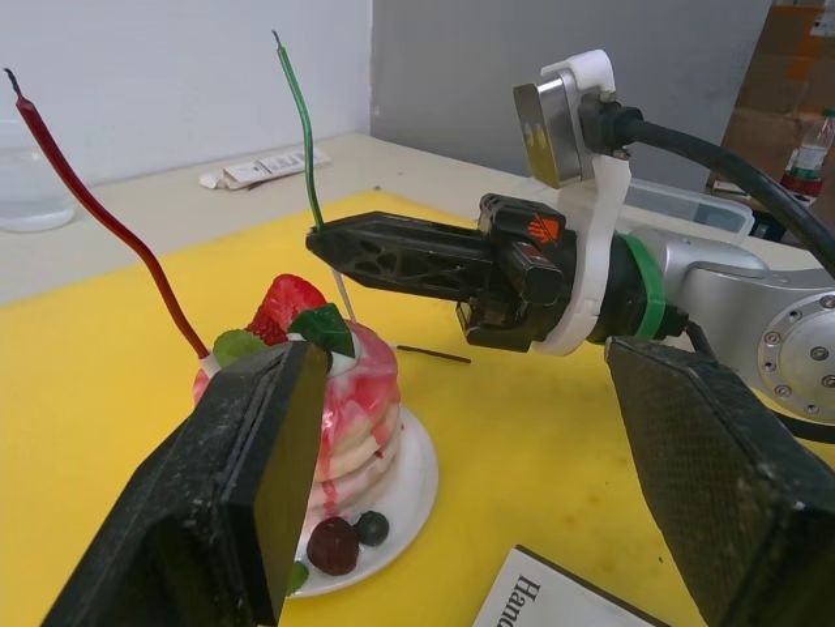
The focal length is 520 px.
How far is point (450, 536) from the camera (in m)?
0.22
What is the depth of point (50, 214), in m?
0.51
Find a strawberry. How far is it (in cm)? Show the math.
Position in the image: (291, 294)
Edge pixels: (271, 318), (308, 283)
Apparent span = sqrt((308 - 271)^2 + (318 - 283)^2) = 51 px
Physical span ≈ 2.3 cm
Depth = focal length * physical span / apparent span = 520 * 2.3 / 51 = 23.5 cm
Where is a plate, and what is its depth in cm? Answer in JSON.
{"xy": [407, 502], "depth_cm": 22.3}
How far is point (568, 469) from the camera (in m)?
0.25
